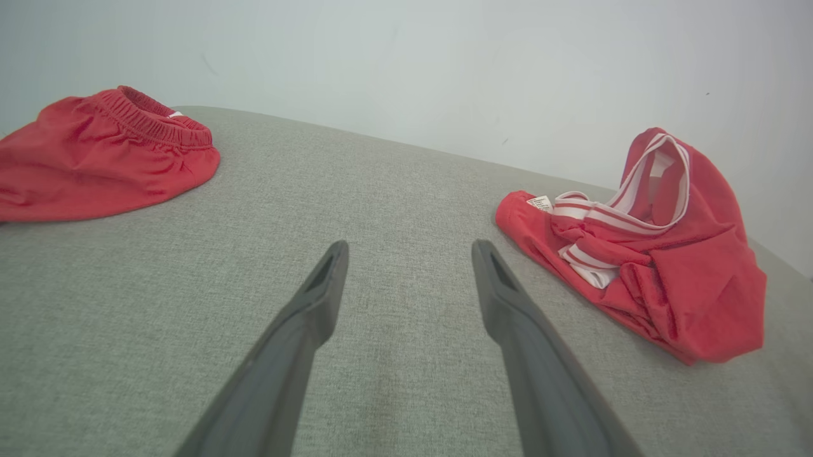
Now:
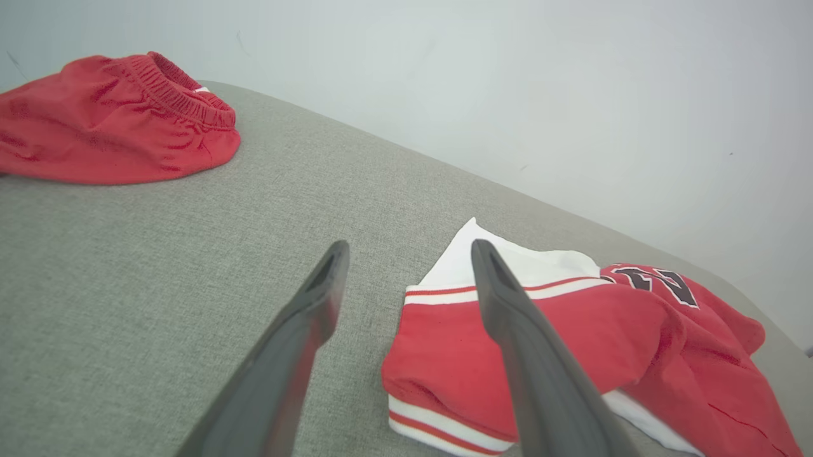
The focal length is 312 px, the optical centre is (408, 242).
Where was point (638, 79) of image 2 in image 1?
[600, 34]
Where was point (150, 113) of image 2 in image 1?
[128, 143]
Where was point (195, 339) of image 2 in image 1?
[204, 342]
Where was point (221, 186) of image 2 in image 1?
[208, 202]
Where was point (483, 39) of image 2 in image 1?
[442, 20]
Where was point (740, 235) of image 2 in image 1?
[728, 172]
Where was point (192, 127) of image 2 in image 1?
[171, 150]
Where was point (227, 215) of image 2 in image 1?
[217, 227]
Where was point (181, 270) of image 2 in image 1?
[182, 283]
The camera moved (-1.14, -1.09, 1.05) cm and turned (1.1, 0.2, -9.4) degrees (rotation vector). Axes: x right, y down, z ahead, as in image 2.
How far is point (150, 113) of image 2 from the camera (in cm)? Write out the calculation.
Same point in image 1: (128, 143)
Lens distortion: too large to triangulate
Estimated depth ~ 22.2 cm
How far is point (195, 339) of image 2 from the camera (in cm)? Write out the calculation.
Same point in image 1: (204, 342)
Lens distortion: small
With the camera's turn undone = (204, 342) rotated by (-1.1, -0.2, 9.4) degrees = (187, 314)
Parallax in y = 314 - 339 = -25 px
Pixels from centre = 314 - 242 = 72 px
Depth = (focal length * move down - pixels from centre * move ahead) / parallax = (312 * (-1.09) - 72 * 1.05) / (-25) = (-340.08 - 75.6) / (-25) = -415.68 / (-25) = 16.6 cm
